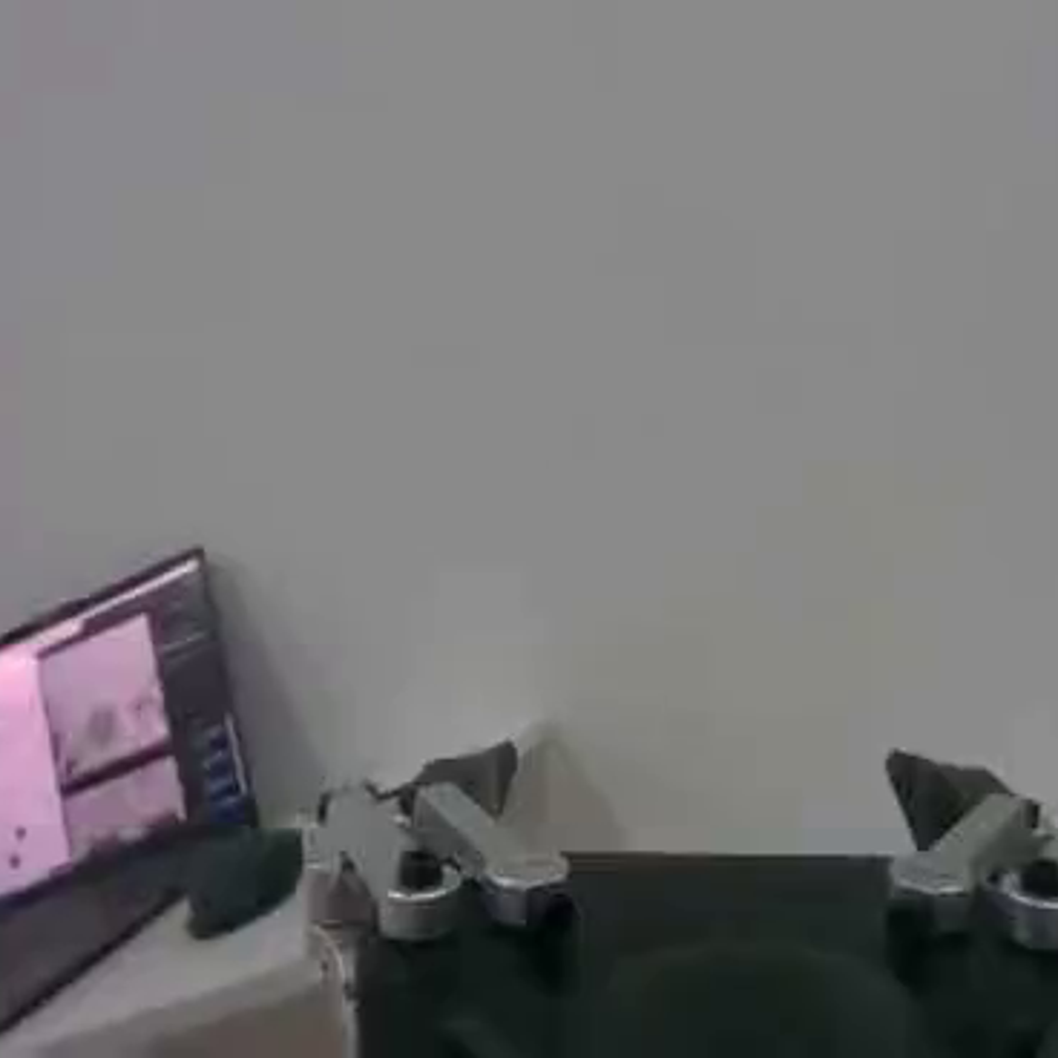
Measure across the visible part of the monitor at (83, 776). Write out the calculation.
Real size ≈ 23.1 cm
Edge pixels: (31, 624), (112, 861)
Size in pixels = √((112 - 31)² + (861 - 624)²) = 250 px
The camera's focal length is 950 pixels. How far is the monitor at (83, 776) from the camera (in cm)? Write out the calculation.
Distance from the camera = focal length · real size / size in pixels = 950 · 23.1 / 250 = 87.8 cm
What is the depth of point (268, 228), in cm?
77.8
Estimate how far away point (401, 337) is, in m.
0.76
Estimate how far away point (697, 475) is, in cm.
72.6
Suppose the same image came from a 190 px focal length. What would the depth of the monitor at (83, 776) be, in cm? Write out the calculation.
Distance from the camera = focal length · real size / size in pixels = 190 · 23.1 / 250 = 17.6 cm
